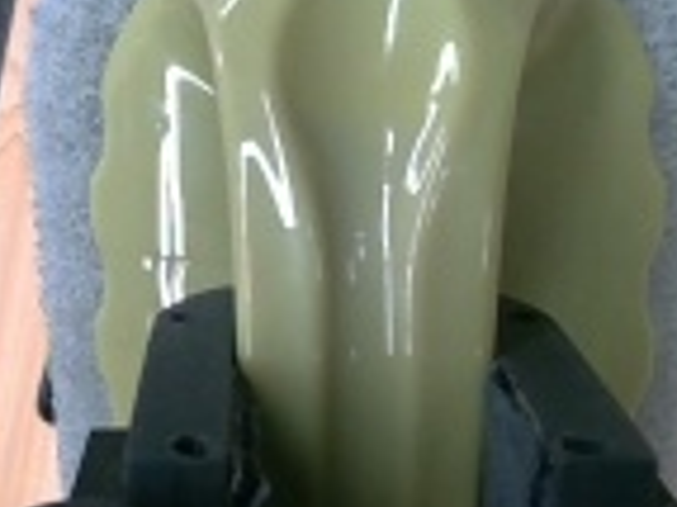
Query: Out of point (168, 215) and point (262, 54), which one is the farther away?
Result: point (168, 215)
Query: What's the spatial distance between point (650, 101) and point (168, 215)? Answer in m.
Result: 0.054 m
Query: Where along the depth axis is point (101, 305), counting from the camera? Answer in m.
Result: 0.128 m
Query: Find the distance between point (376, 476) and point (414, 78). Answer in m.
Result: 0.034 m
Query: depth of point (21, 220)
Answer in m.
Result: 0.399 m
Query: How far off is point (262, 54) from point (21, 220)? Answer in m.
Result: 0.331 m
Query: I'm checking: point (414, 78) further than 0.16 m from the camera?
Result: no
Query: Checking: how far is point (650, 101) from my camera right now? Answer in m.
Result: 0.115 m
